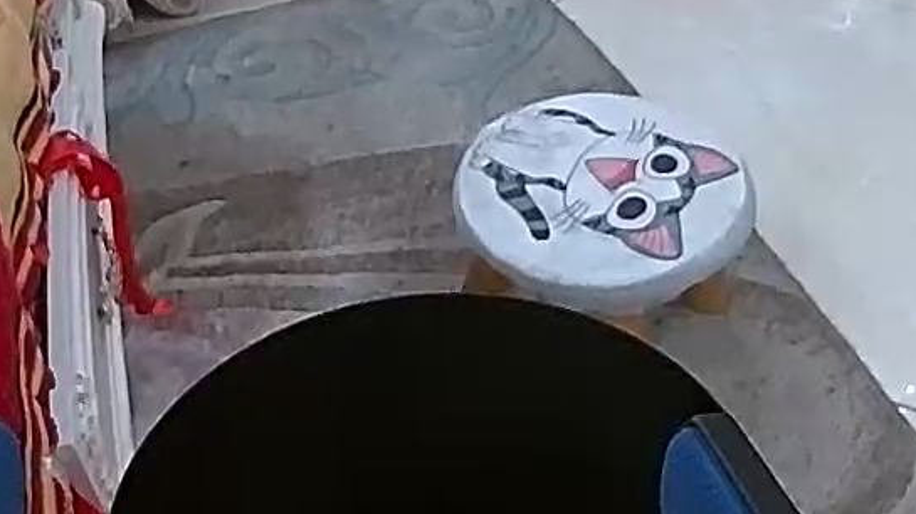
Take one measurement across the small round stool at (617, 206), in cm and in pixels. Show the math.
Actual size: about 26.3 cm
Edges: (457, 172), (749, 234)
Size in pixels = sqrt((749 - 457)^2 + (234 - 172)^2) = 299 px
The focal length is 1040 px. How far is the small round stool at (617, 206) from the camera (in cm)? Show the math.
Depth = focal length * actual size / size in pixels = 1040 * 26.3 / 299 = 91.5 cm
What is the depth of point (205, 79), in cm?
140.2
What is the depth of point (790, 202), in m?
1.09
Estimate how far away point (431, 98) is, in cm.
130.7
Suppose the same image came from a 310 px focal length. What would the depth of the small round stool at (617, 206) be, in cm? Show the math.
Depth = focal length * actual size / size in pixels = 310 * 26.3 / 299 = 27.3 cm
